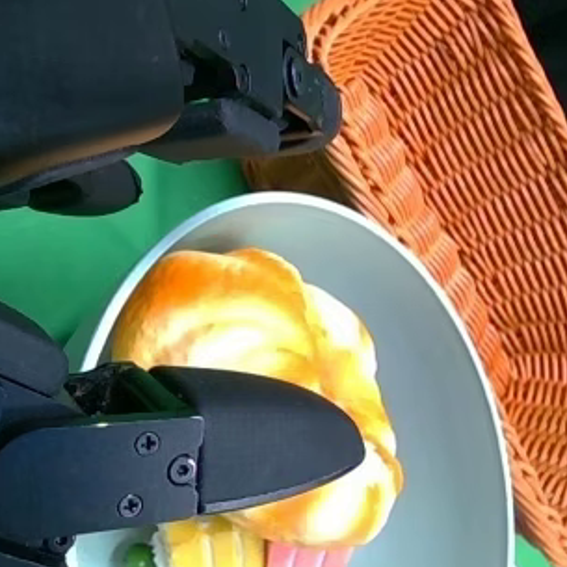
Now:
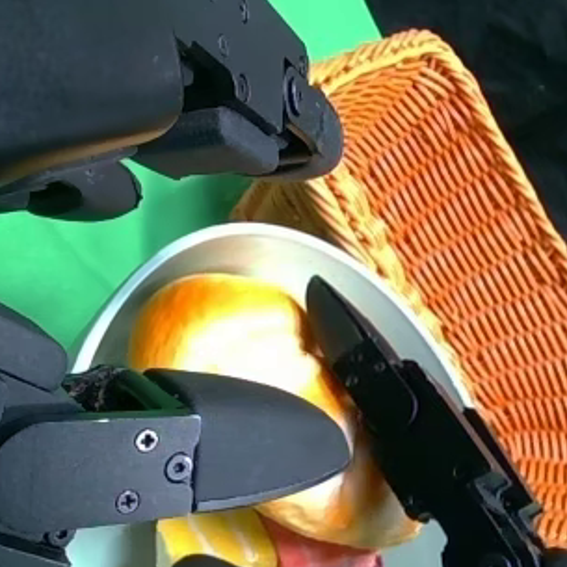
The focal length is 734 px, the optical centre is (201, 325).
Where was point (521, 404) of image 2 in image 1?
[533, 326]
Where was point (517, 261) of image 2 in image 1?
[539, 185]
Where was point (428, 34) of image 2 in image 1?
out of view
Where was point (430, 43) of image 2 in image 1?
out of view
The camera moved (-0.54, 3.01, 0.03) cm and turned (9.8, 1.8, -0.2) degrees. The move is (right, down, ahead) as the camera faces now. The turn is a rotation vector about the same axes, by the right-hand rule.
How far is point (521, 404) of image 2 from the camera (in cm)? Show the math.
Match in image 1: (533, 326)
Lens distortion: small
Without the rotation = (533, 326) rotated by (-9.8, -1.8, 0.2) degrees = (510, 453)
Shift in y = 453 − 404 = 49 px
Pixels from centre = 453 − 325 = 128 px
Depth = (focal length × move down − pixels from centre × move ahead) ÷ shift = (734 × 3.01 − 128 × 0.03) ÷ 49 = (2209.34 − 3.84) ÷ 49 = 2205.5 ÷ 49 = 45.0 cm
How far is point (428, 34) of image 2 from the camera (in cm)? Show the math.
Match in image 1: out of view, so can't triangulate
Estimated depth ≈ 39.4 cm
